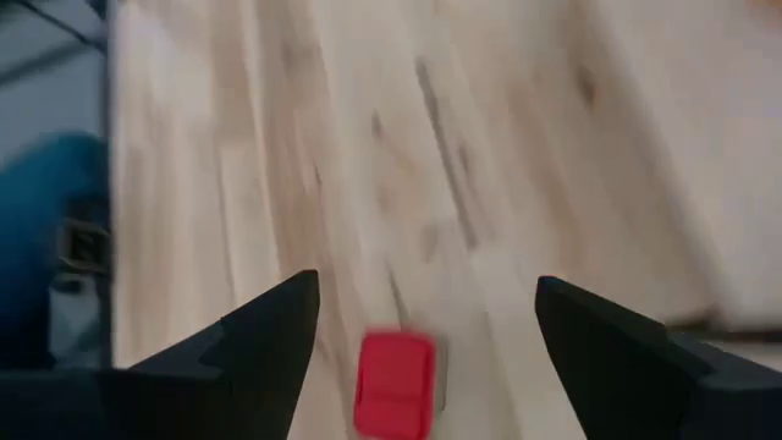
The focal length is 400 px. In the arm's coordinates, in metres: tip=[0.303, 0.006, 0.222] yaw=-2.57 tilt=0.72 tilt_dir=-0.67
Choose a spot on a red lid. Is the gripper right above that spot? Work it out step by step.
Red lid: pixel (395, 389)
Spot straight below the gripper: (484, 330)
Gap right in the image ≈ -0.050 m
Gap up in the image ≈ -0.038 m
Image right, in the arm's axes = (cos(yaw), sin(yaw)) = (cos(-2.57), sin(-2.57)) = (-0.841, -0.541)
Image up, in the arm's axes = (-sin(yaw), cos(yaw)) = (0.541, -0.841)
Move = gap right * image right + gap up * image up = -0.050 * (-0.841, -0.541) + (-0.038) * (0.541, -0.841) = (0.021, 0.059) m
New position = tip + move = (0.303, 0.006) + (0.021, 0.059) = (0.324, 0.065) m
Distance to move = sqrt(0.021^2 + 0.059^2) = 0.063 m
Lined up (within 0.02 m)? 0.063 >= 0.02, so no
